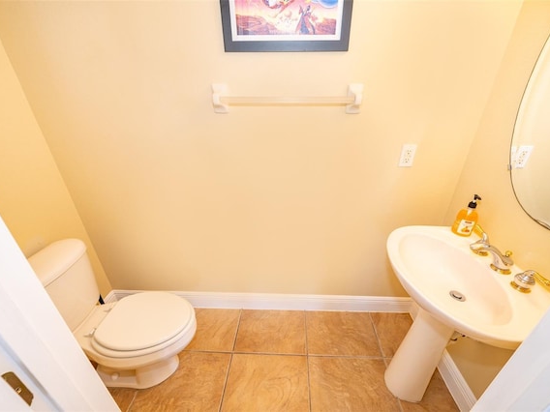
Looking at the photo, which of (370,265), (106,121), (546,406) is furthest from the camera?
(370,265)

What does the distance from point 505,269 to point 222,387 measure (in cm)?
140

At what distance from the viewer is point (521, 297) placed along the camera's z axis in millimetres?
755

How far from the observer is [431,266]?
3.42 feet

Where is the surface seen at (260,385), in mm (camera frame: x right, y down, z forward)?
(-71, 947, 1263)

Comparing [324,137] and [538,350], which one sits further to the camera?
[324,137]

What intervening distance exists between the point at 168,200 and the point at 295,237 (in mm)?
751

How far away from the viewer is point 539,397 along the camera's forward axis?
401 mm

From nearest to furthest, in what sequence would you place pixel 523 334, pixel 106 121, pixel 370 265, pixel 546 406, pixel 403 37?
1. pixel 546 406
2. pixel 523 334
3. pixel 403 37
4. pixel 106 121
5. pixel 370 265

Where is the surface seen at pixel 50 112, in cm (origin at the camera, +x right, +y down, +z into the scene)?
(-106, -44, 117)

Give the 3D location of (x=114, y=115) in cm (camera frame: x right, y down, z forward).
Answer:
(-75, -43, 115)

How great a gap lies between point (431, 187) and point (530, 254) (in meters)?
0.49

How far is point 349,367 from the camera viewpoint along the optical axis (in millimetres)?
1323

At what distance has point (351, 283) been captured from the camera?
1.55 m

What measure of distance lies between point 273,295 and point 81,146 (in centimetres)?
138

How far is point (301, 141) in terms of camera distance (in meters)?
1.16

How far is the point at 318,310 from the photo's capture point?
165cm

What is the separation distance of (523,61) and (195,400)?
2068 millimetres

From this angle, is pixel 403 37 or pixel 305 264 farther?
pixel 305 264

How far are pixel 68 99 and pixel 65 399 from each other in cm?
120

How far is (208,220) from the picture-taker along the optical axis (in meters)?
1.39

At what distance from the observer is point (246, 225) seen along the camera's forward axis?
140cm

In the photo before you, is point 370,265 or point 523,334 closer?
point 523,334
